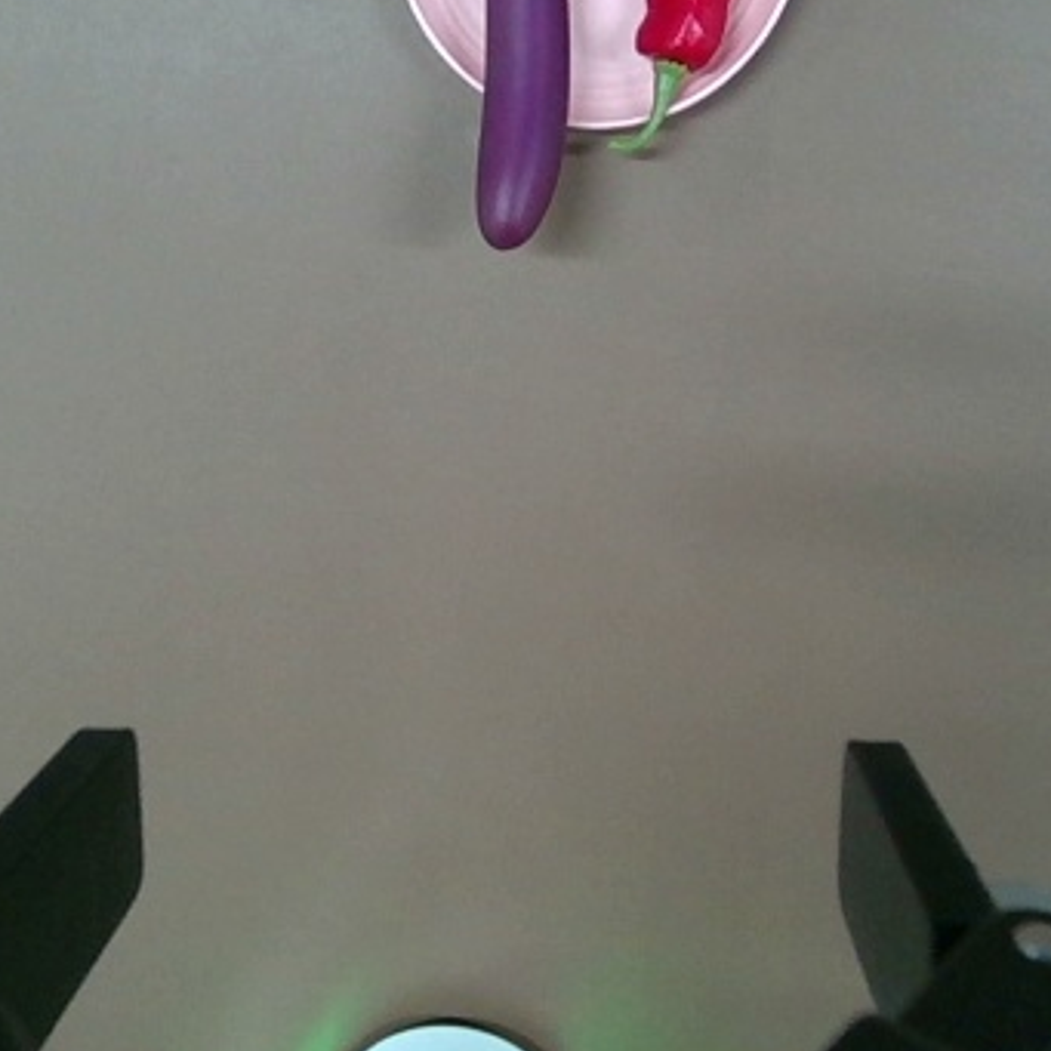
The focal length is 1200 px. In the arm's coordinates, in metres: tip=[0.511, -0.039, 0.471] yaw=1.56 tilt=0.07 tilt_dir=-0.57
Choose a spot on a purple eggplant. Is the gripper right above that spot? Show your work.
Purple eggplant: pixel (528, 38)
Where the gripper would land: (581, 345)
Error right in the image ~ -0.020 m
Error up in the image ~ 0.150 m
Image right, in the arm's axes = (cos(yaw), sin(yaw)) = (cos(1.56), sin(1.56)) = (0.011, 1.000)
Image up, in the arm's axes = (-sin(yaw), cos(yaw)) = (-1.000, 0.011)
Move = error right * image right + error up * image up = -0.020 * (0.011, 1.000) + 0.150 * (-1.000, 0.011) = (-0.150, -0.018) m
Goal = tip + move = (0.511, -0.039) + (-0.150, -0.018) = (0.361, -0.057) m
Length of the move = sqrt((-0.150)**2 + (-0.018)**2) = 0.151 m
Lined up (within 0.02 m)? 0.151 >= 0.02, so no
